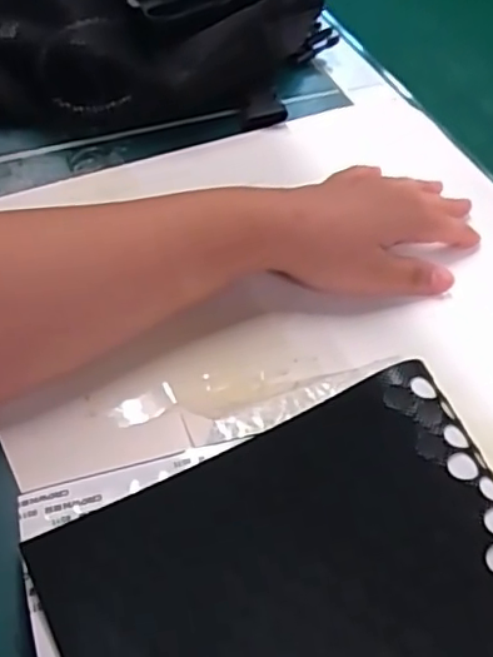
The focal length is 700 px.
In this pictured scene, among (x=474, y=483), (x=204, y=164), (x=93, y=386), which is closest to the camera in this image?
(x=474, y=483)

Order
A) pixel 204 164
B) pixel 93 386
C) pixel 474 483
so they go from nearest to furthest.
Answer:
pixel 474 483 < pixel 93 386 < pixel 204 164

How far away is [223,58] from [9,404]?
29.0cm

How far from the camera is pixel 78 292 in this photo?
0.312 metres

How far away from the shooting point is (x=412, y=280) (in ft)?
1.300

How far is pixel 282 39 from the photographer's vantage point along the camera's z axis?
1.756ft

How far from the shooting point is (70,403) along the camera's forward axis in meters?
0.330

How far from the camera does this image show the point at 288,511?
0.240 meters

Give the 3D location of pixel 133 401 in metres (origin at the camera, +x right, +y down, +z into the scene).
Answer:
(-0.056, 0.036, 0.337)

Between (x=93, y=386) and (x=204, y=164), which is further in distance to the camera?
(x=204, y=164)

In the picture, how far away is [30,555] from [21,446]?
0.084 m

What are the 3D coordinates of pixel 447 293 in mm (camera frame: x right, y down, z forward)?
(113, -19, 409)

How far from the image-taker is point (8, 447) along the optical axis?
314 mm

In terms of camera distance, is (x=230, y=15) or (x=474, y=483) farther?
(x=230, y=15)

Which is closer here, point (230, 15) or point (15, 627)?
point (15, 627)

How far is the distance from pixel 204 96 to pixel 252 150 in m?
0.047

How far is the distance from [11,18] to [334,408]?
346 millimetres

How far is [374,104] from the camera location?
20.81 inches

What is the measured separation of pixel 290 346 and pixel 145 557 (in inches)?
6.36

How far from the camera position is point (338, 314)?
388 mm

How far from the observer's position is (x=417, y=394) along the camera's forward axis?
261mm

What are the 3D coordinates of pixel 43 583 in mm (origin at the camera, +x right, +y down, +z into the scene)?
(-73, 92, 239)

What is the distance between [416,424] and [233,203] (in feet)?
0.534
